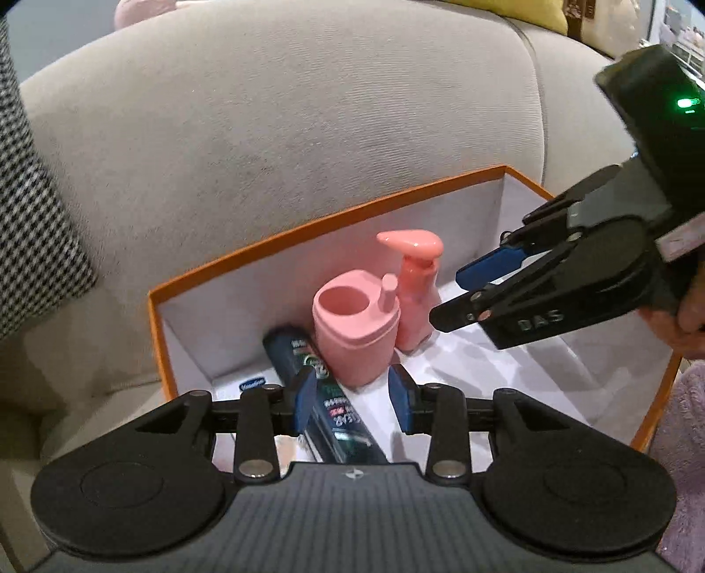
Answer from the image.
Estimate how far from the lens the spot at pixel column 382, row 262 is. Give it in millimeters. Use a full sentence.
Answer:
Seen from the camera, the spot at pixel column 382, row 262 lies at a depth of 237 millimeters.
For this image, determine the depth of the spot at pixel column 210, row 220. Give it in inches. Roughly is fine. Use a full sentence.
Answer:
The depth of the spot at pixel column 210, row 220 is 9 inches.
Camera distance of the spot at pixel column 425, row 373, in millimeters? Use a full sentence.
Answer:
The depth of the spot at pixel column 425, row 373 is 247 millimeters.
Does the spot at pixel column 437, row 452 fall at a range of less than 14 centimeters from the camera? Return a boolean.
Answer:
true
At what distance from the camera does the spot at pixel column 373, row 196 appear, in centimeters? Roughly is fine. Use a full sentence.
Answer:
The estimated depth of the spot at pixel column 373, row 196 from the camera is 28 centimeters.
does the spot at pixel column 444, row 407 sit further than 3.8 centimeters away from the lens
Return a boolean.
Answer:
true
